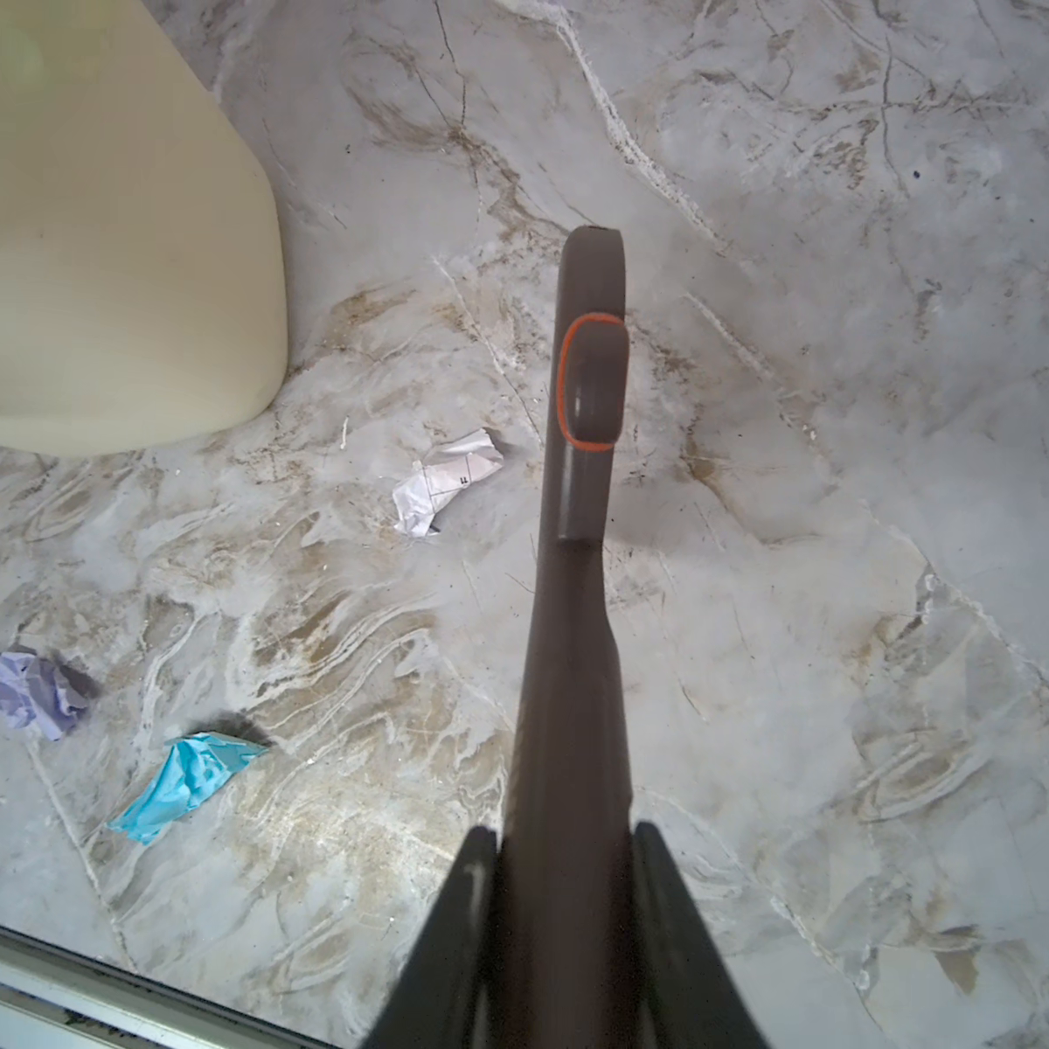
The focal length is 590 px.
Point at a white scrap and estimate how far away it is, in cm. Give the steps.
Position in the image: (450, 478)
Edge pixels: (396, 523), (490, 436)
Size in pixels = sqrt((490 - 396)^2 + (523 - 436)^2) = 128 px
Real size: about 7.1 cm
Depth = focal length * real size / size in pixels = 590 * 7.1 / 128 = 32.7 cm
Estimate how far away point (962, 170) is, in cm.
33.9
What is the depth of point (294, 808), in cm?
33.4
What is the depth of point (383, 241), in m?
0.375
